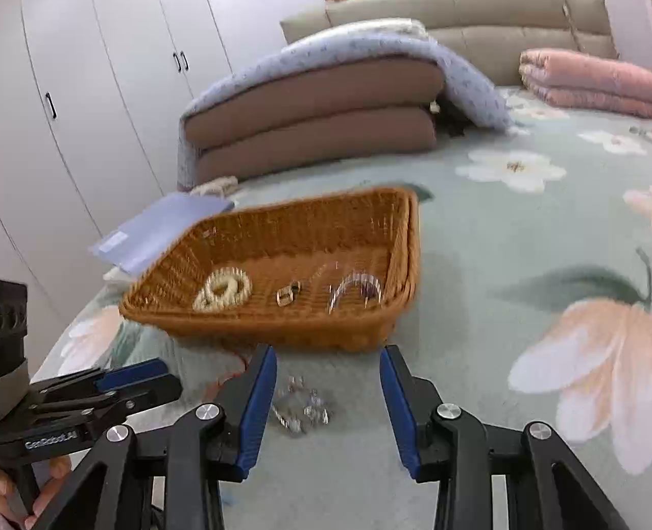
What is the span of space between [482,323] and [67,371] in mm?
509

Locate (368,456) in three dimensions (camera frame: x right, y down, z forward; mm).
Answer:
(26, 118, 167)

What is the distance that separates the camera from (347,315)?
7.34 inches

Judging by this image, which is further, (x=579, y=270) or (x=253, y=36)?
(x=253, y=36)

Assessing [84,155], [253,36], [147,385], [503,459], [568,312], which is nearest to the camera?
[503,459]

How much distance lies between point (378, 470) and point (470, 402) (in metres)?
0.07

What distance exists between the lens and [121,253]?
18.27 inches

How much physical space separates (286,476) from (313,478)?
18 mm

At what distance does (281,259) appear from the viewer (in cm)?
36.1

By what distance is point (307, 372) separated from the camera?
235 millimetres

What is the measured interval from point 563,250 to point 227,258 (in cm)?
40.1

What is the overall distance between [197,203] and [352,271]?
435mm

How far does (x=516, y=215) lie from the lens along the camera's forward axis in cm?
33.0

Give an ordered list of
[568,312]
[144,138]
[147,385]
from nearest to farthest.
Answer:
[147,385], [568,312], [144,138]

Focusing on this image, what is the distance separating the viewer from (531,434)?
61mm

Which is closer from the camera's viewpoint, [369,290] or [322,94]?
[369,290]

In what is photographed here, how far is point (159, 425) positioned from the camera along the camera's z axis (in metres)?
0.22

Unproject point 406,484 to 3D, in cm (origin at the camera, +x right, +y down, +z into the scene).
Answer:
(4.6, 12.6, 14.5)

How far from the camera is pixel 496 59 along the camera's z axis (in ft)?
3.71

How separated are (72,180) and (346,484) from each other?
4.493 feet

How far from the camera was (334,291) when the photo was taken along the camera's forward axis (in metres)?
0.28

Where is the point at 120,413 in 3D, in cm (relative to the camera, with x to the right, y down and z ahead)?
(-12.3, 8.8, 14.3)
